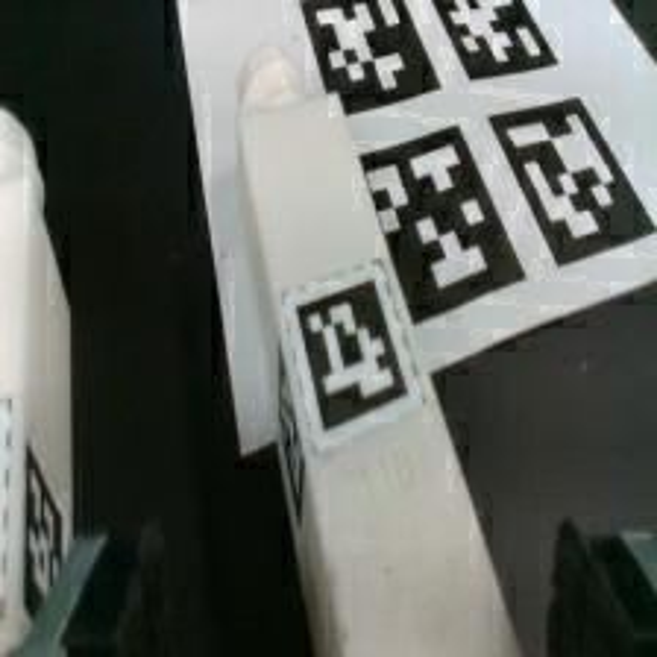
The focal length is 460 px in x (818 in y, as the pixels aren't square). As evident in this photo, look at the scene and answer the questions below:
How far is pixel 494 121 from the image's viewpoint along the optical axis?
190mm

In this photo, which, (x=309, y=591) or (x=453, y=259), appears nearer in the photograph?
(x=309, y=591)

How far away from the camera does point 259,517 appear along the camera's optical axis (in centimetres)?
11.8

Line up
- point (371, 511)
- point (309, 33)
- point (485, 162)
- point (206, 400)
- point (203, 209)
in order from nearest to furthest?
1. point (371, 511)
2. point (206, 400)
3. point (203, 209)
4. point (485, 162)
5. point (309, 33)

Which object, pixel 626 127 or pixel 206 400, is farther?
pixel 626 127

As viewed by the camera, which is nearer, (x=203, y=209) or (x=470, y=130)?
(x=203, y=209)

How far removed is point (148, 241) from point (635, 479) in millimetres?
152

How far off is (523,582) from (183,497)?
0.087 metres

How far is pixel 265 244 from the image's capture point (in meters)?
0.111

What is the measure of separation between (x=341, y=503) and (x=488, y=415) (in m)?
0.066

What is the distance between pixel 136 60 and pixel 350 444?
141 mm

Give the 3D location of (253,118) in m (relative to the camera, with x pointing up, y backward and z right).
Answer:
(0.032, -0.128, -0.022)

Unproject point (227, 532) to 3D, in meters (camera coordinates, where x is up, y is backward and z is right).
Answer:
(-0.029, -0.116, -0.026)

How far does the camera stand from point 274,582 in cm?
11.2

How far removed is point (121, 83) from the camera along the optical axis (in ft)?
0.580

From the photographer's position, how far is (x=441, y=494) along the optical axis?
9.1 centimetres

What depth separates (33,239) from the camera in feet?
0.357

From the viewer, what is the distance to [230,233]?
0.502ft

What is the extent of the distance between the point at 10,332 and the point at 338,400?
0.068 metres

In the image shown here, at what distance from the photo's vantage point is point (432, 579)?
0.084m

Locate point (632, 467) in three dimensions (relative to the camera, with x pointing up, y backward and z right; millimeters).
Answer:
(-24, -135, 87)

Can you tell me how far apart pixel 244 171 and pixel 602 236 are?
0.432 ft

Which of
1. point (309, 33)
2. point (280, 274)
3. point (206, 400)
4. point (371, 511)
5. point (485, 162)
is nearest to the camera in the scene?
point (371, 511)
